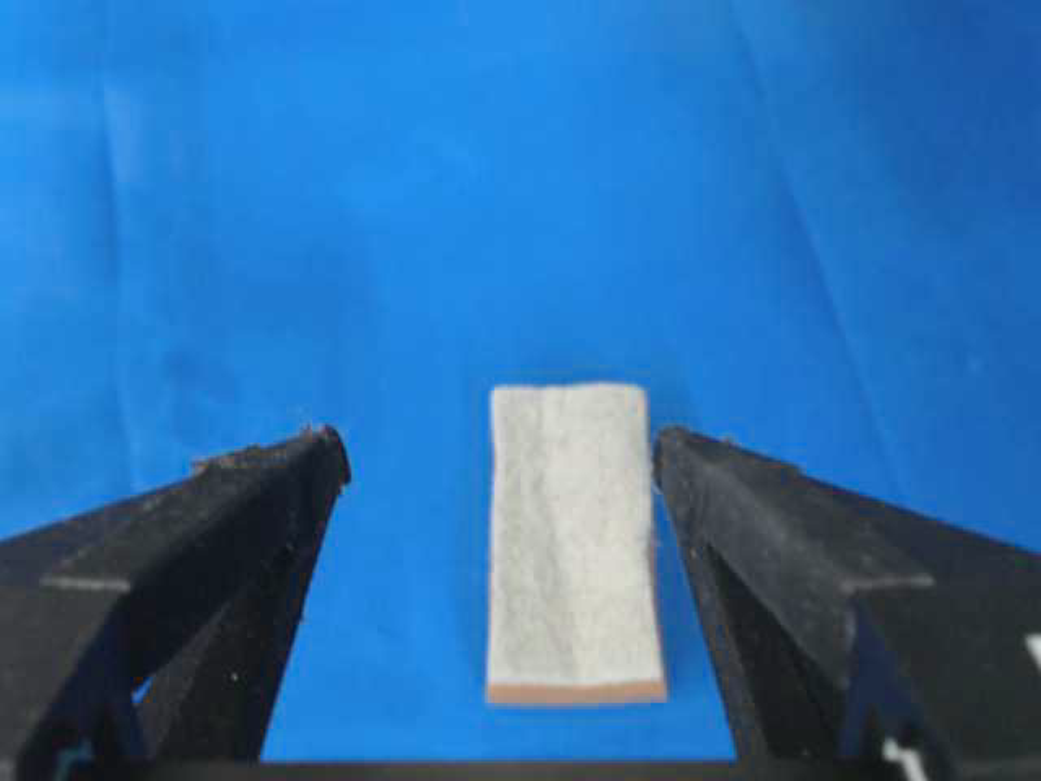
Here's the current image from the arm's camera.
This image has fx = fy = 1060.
1. teleop here, will the sponge fit between the pads at 4 cm open?
no
2. The sponge: how long? Reply in plain English.
Best guess, 10.8 cm.
